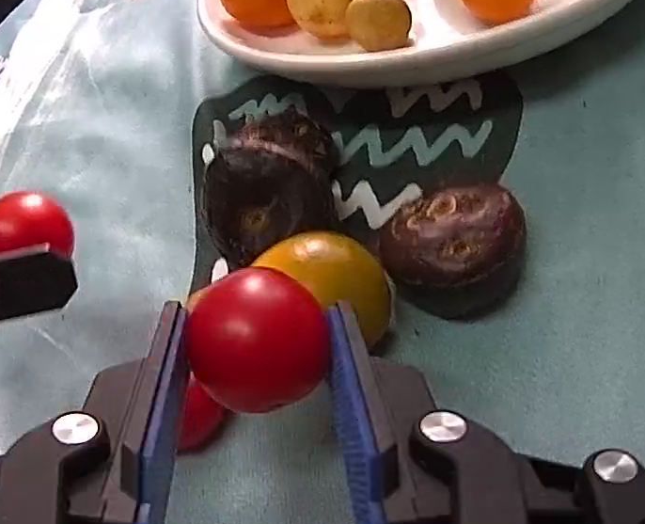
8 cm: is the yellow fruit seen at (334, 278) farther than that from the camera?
Yes
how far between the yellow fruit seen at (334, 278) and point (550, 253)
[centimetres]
Best guess: 7 cm.
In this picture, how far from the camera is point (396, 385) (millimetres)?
Maybe 98 mm.
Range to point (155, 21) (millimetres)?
Close to 353 mm.
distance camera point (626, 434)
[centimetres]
That's 12 cm.
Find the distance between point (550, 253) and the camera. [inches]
Close to 6 in.
